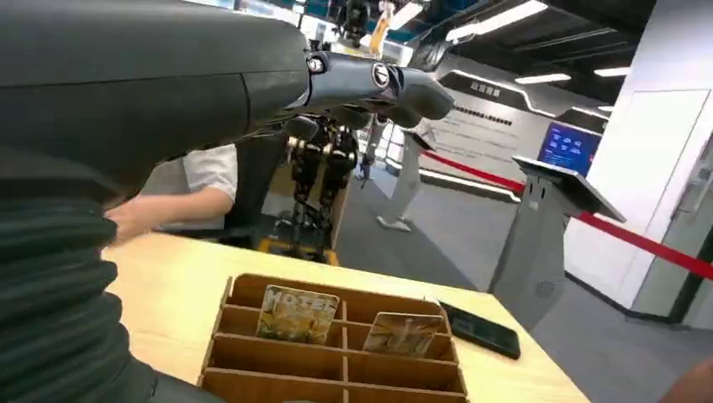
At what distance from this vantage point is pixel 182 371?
0.342 meters
